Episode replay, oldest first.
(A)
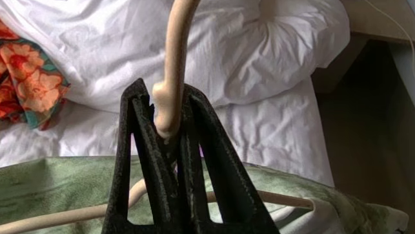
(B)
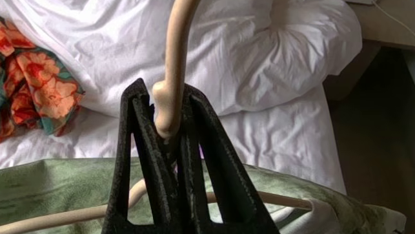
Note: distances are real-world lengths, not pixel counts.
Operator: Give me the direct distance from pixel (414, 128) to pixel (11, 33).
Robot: About 158.6 centimetres
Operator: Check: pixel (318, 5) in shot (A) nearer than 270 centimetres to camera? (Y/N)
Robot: Y
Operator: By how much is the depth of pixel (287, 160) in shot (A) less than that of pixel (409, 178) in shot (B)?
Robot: 88.9 centimetres
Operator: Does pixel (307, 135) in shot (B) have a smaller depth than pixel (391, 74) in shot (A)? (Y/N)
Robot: Y
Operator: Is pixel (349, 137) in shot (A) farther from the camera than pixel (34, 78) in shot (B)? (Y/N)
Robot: Y
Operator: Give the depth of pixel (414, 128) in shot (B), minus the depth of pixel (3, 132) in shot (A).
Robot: 101.0 centimetres
